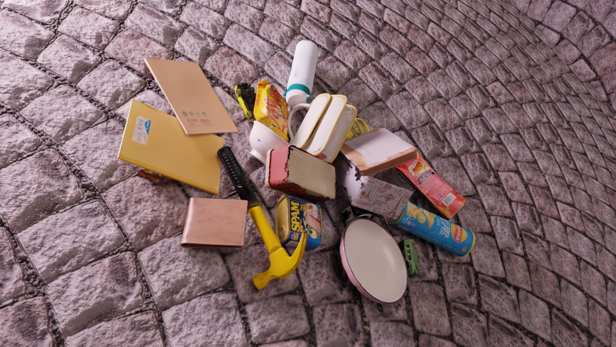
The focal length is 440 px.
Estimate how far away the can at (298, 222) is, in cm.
91.9
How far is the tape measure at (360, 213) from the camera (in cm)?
100.0
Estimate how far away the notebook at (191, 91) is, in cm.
97.7
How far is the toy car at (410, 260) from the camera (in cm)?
101.7
